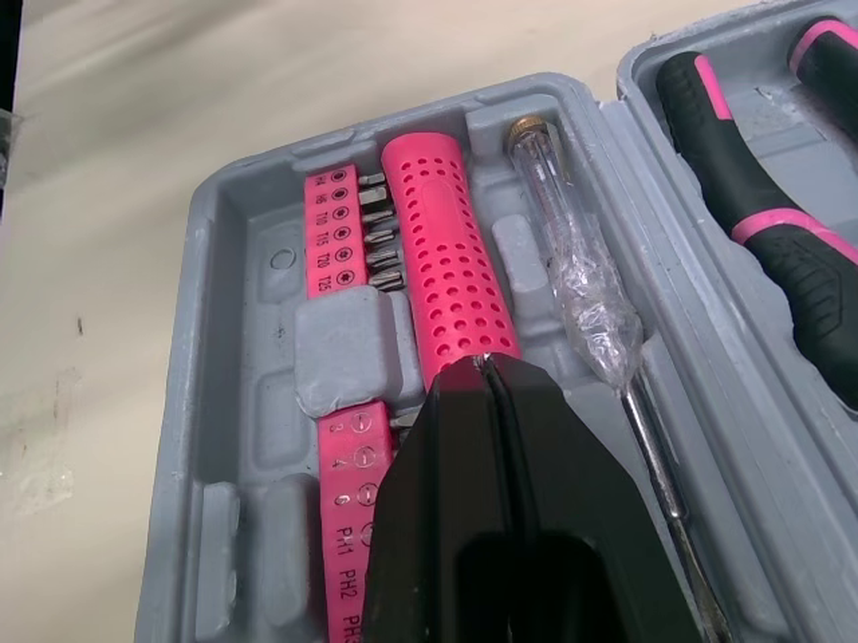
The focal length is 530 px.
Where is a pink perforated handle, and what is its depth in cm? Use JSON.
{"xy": [463, 320], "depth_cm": 11.4}
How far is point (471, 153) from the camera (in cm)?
15.2
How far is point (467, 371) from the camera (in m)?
0.10
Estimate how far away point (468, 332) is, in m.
0.11
